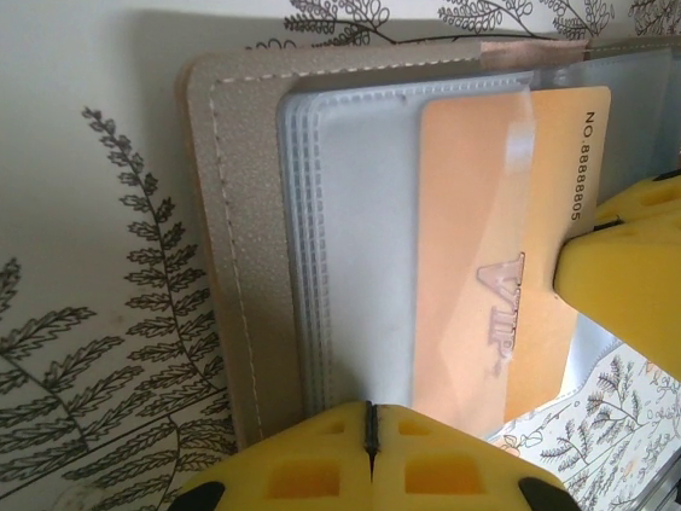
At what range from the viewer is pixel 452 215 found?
3.51 inches

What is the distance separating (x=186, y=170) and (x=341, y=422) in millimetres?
48

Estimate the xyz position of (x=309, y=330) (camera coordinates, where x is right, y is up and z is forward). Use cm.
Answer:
(-0.5, -1.2, 7.9)

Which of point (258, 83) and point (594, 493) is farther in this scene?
point (594, 493)

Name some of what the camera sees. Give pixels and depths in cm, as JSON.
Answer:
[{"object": "table", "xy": [69, 86], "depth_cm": 5.9}, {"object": "open card holder", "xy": [243, 243], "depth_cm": 6.8}, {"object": "half-out credit card", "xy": [478, 256], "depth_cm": 9.7}]

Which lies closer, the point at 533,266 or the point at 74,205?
the point at 74,205

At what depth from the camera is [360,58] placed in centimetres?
7.1

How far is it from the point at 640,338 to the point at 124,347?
0.104 meters

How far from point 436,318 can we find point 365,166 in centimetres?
3.8

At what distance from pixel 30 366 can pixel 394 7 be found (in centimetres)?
8.0

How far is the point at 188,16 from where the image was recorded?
0.211 feet

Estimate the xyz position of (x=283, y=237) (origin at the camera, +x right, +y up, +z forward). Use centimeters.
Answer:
(-0.9, 0.3, 7.2)

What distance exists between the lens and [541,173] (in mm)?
100

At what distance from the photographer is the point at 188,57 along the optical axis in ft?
0.216

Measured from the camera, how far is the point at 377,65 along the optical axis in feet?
0.240

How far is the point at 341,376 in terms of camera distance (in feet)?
0.282

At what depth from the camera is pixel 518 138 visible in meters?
0.092

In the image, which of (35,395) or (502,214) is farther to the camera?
(502,214)
